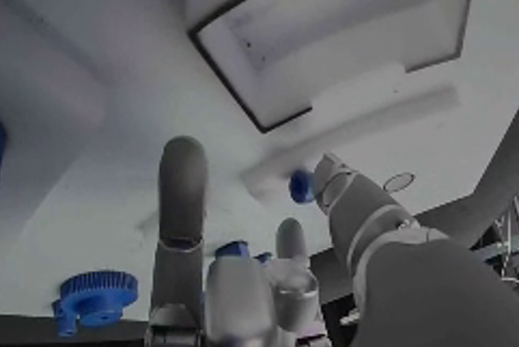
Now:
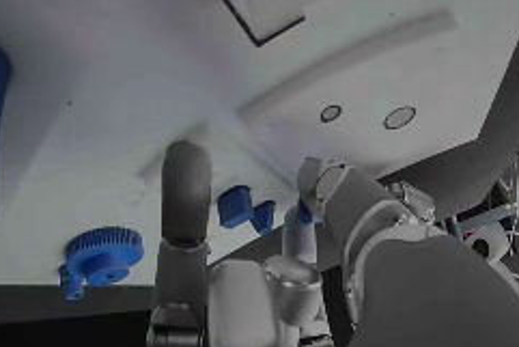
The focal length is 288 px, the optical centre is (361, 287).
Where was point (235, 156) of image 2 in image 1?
[235, 214]
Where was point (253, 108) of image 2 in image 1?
[254, 174]
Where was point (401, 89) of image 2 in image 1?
[401, 158]
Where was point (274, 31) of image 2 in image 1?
[280, 120]
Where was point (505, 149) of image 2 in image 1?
[498, 200]
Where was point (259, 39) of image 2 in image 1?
[264, 127]
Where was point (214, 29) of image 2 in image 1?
[218, 102]
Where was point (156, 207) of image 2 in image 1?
[153, 255]
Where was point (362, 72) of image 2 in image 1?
[365, 145]
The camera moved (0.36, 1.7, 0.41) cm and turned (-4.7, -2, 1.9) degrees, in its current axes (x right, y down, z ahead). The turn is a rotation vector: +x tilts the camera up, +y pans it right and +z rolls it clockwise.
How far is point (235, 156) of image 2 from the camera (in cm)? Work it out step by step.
In image 1: (235, 214)
Lens distortion: too large to triangulate
Estimated depth ≈ 15.0 cm
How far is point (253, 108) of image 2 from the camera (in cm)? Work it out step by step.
In image 1: (254, 174)
Lens distortion: too large to triangulate
Estimated depth ≈ 12.6 cm
